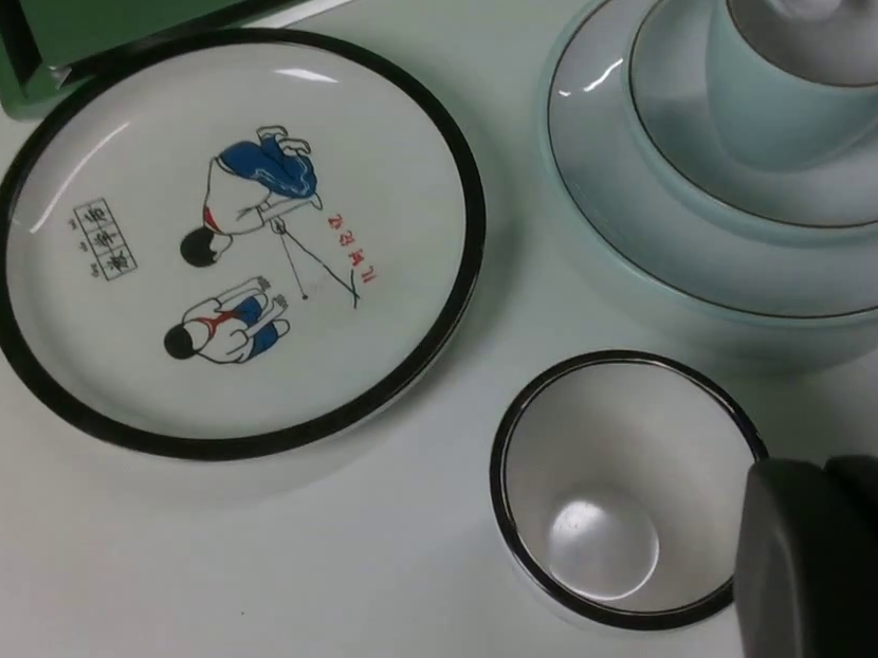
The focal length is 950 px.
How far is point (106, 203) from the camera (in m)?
0.386
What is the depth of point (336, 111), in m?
0.404
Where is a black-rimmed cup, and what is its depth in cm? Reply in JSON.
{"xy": [614, 489], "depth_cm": 32.5}
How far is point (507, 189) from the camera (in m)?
0.398
